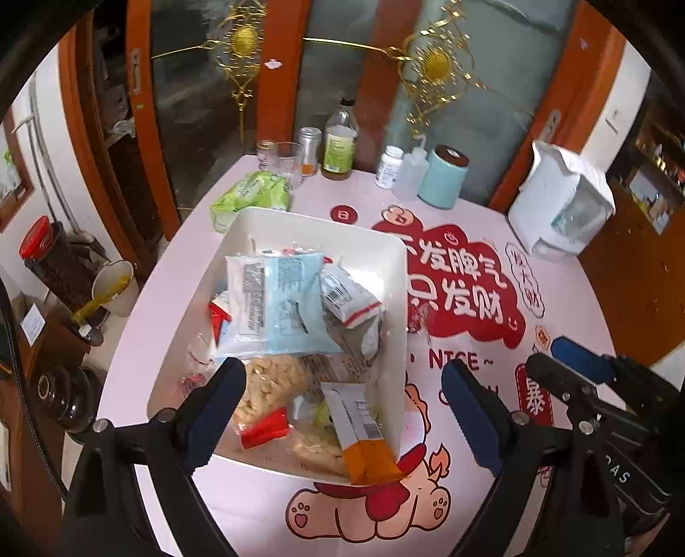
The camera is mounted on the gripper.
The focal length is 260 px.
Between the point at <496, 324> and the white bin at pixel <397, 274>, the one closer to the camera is the white bin at pixel <397, 274>.
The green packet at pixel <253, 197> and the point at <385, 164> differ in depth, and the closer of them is the green packet at pixel <253, 197>.
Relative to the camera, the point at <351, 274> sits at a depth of 421mm.
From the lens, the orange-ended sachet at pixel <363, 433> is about 218mm away.
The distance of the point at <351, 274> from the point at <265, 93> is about 479mm.
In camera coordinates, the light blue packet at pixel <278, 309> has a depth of 275mm.
